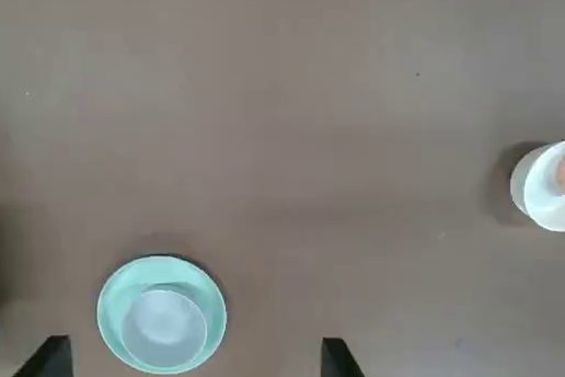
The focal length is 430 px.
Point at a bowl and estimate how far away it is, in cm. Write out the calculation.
Location: (543, 186)
Endpoints: (539, 147), (539, 226)
Apparent span = 226 − 147 = 79 px
Physical span ≈ 10.2 cm
Depth = focal length × physical span / apparent span = 430 × 10.2 / 79 = 55.5 cm
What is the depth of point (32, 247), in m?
0.606
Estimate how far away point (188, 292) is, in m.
0.607
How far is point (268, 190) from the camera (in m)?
0.585
